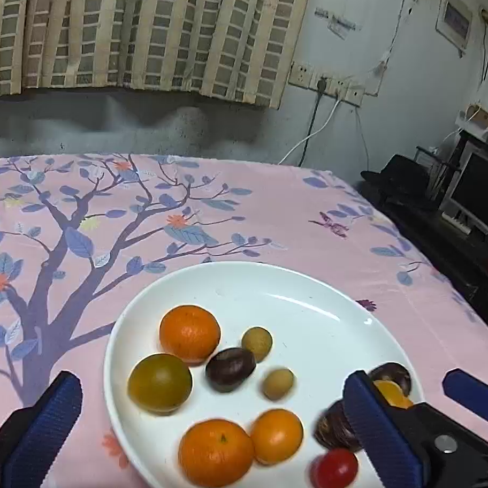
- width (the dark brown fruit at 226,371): 3.6 centimetres
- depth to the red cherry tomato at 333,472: 17.2 centimetres
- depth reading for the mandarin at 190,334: 23.1 centimetres
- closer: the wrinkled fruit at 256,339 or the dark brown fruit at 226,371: The dark brown fruit
